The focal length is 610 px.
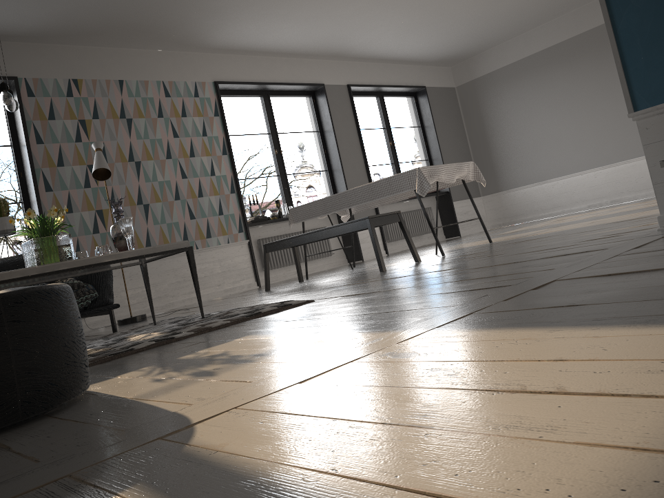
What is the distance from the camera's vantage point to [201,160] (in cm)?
725

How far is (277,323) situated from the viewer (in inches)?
106

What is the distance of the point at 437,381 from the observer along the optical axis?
3.51ft

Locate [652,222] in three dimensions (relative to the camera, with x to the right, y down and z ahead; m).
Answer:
(1.94, -0.16, 3.66)

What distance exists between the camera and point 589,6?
8777 millimetres

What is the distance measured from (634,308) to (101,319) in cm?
580

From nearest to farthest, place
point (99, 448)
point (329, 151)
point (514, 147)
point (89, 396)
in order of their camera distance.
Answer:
point (99, 448), point (89, 396), point (329, 151), point (514, 147)

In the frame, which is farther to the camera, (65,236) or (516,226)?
(516,226)

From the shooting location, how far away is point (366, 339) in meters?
1.71

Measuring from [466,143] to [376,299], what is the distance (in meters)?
8.56

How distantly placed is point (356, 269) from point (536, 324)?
16.5 feet

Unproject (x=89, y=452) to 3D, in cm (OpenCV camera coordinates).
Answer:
(-43, 36, 113)

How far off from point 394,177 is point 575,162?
17.1 ft

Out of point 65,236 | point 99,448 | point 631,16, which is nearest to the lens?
point 99,448

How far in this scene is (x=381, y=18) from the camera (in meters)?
7.60

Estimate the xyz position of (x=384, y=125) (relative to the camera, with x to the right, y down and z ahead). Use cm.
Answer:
(84, -199, 973)

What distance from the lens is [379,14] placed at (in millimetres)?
7444

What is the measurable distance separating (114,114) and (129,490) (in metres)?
6.40

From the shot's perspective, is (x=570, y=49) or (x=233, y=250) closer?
(x=233, y=250)

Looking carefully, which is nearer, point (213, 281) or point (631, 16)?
point (631, 16)

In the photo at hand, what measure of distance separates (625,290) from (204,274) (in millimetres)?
5958

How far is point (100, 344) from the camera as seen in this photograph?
11.6 feet

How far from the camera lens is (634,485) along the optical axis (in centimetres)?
56
